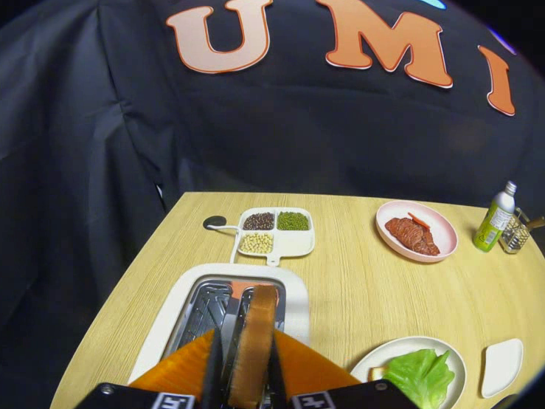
please estimate depth for the white toaster at (x=296, y=294)
(Unit: centimeters) Number only. 17.9
Find the distance between point (x=132, y=345) and the green lettuce leaf at (x=418, y=378). (Unit: centimeters) Number only. 41.4
Camera distance of the small black spoon at (x=213, y=222), in centimeters? Number only. 53.3
Checking: how far is the green lettuce leaf at (x=418, y=378) from my camera right now, in centimeters? Number only. 18.0
For this image, is the camera closer to point (x=262, y=230) or not, when compared with point (x=132, y=345)? no
What's the distance between the small black spoon at (x=213, y=222) and point (x=196, y=289), in centimeters? Number only. 35.2
